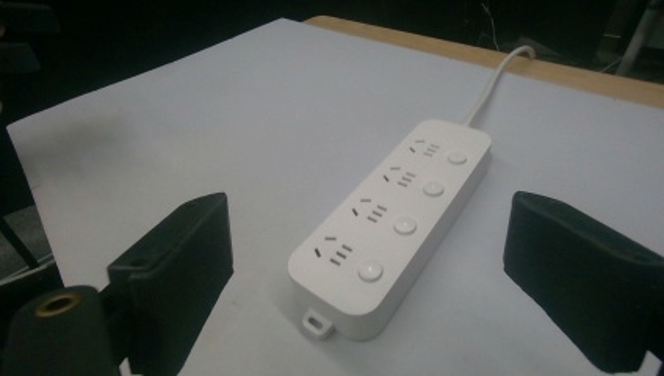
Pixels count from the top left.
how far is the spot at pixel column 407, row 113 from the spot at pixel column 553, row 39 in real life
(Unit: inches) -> Approximately 67.1 in
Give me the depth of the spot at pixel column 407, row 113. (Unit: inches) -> Approximately 15.3 in
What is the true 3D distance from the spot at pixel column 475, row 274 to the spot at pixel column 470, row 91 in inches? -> Approximately 10.1 in
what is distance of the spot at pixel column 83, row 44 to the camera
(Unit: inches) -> Approximately 24.9 in
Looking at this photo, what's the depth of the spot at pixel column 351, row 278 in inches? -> Approximately 8.0 in
